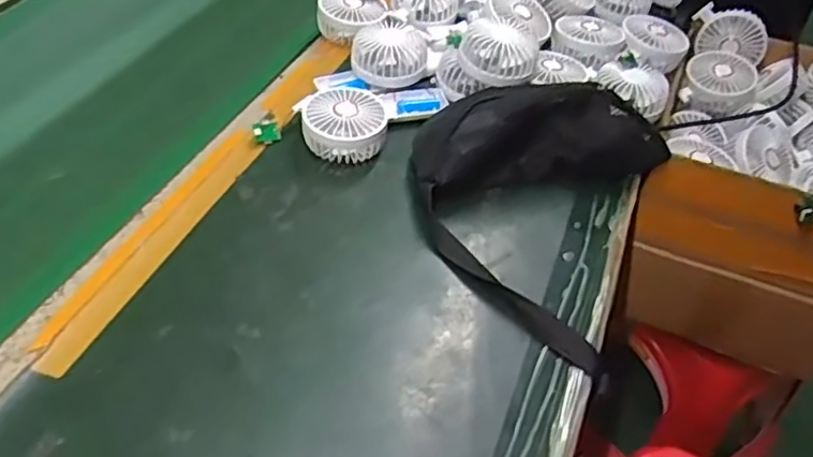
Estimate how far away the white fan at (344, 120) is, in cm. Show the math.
Endpoints: (301, 124), (388, 124)
Actual size: about 9.1 cm
Size in pixels = 388 - 301 = 87 px
Focal length: about 670 px
Depth = focal length * actual size / size in pixels = 670 * 9.1 / 87 = 70.1 cm
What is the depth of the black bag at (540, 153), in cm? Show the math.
Endpoints: (594, 82), (594, 378)
Actual size: about 28.5 cm
Size in pixels = 378 - 82 = 296 px
Depth = focal length * actual size / size in pixels = 670 * 28.5 / 296 = 64.5 cm
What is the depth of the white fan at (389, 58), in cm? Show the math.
Endpoints: (350, 53), (427, 53)
Actual size: about 8.9 cm
Size in pixels = 427 - 350 = 77 px
Depth = focal length * actual size / size in pixels = 670 * 8.9 / 77 = 77.4 cm
